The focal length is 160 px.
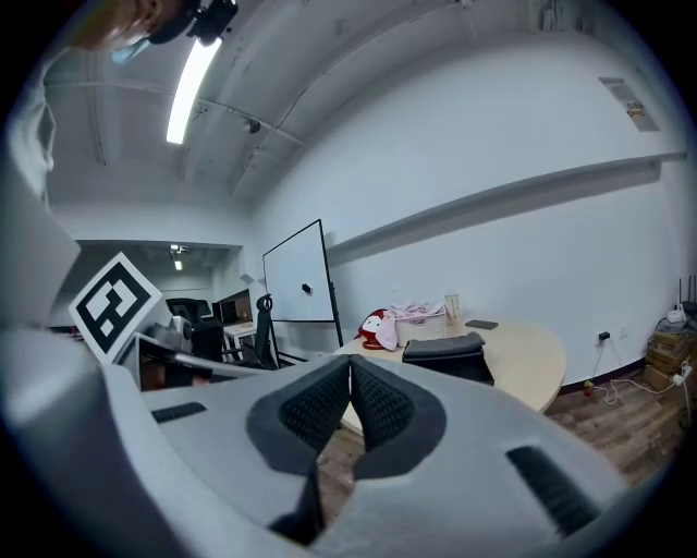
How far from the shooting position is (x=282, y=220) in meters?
2.054

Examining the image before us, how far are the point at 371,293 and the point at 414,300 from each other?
375 millimetres

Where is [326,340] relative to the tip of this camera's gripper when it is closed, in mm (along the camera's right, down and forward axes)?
(-261, 675, 1656)

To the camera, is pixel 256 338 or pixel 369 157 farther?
pixel 256 338

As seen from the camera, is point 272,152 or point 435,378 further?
point 272,152

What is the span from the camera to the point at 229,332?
183.5 cm

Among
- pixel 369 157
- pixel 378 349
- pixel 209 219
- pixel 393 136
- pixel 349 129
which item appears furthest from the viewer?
pixel 209 219

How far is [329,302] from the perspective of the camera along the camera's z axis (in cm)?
133.1

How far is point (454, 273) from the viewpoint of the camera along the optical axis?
99.4 cm

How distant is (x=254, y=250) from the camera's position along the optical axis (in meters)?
2.695

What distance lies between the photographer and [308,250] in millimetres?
1484

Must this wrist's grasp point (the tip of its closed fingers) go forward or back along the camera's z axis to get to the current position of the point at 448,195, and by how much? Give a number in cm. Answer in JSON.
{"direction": "forward", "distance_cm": 77.1}

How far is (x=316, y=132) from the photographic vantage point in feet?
5.350

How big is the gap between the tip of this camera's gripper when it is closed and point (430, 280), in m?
1.151

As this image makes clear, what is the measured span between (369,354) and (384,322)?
6.72 inches

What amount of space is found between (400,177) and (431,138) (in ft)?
1.205

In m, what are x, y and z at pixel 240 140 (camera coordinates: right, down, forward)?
(-1.557, -1.924, 1.671)

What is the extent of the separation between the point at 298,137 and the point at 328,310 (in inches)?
87.34

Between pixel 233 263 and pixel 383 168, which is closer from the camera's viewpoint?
pixel 383 168

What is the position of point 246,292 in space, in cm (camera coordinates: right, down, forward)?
(-216.8, 35.5, 311.1)

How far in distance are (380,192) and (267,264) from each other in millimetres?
1654

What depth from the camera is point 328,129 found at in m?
1.504

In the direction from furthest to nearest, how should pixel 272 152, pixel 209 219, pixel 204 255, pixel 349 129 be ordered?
pixel 204 255 → pixel 209 219 → pixel 272 152 → pixel 349 129

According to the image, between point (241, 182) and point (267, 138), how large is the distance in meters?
1.184

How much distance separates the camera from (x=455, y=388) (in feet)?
0.200

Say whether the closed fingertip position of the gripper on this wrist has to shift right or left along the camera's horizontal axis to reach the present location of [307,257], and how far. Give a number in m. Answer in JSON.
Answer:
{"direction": "left", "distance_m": 0.386}

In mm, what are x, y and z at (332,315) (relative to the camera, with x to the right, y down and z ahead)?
(-142, 325, 1316)
